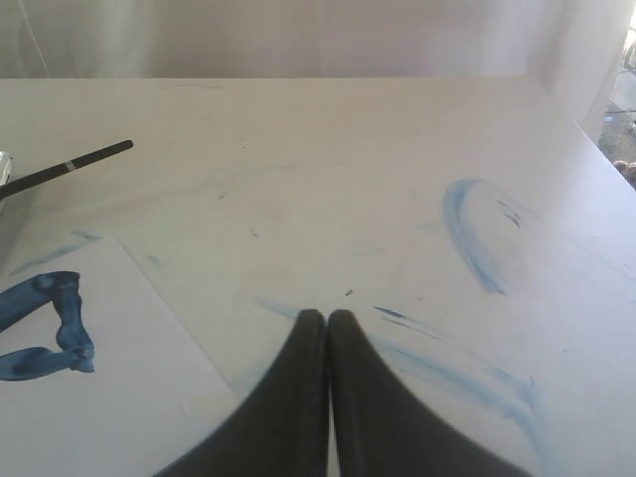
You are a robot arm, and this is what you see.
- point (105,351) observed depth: 31.1 centimeters
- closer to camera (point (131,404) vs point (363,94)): Point (131,404)
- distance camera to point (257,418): 7.5 centimeters
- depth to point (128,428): 26.8 centimeters
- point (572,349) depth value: 30.8 centimeters
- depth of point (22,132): 57.3 centimeters
